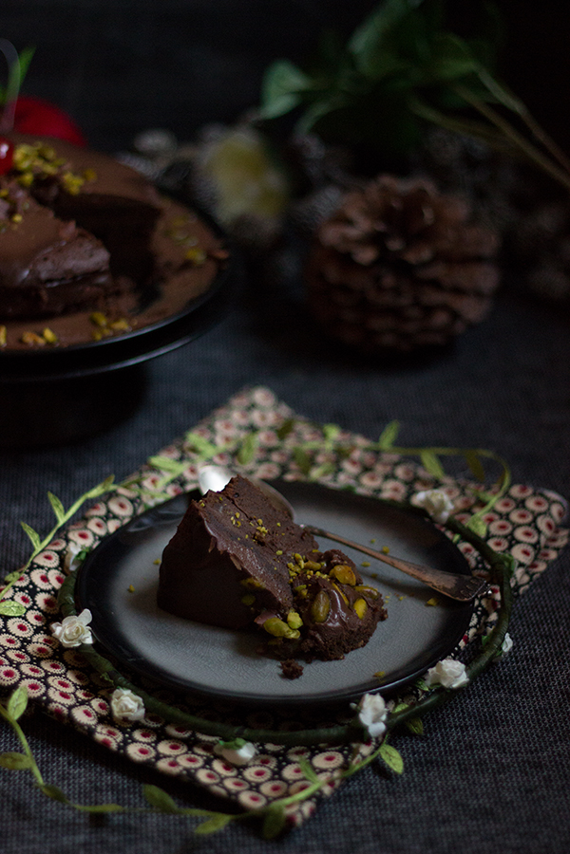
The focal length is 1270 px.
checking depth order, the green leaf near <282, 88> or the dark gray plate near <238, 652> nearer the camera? The nearer one is the dark gray plate.
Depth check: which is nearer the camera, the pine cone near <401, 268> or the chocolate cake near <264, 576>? The chocolate cake, I think.
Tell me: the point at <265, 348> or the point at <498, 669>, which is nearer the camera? It looks like the point at <498, 669> is nearer.
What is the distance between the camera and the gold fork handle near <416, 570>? It's roughly 585 mm from the lens.
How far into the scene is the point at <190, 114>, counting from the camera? I'd say 974 mm.
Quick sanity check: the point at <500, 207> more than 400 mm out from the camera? Yes
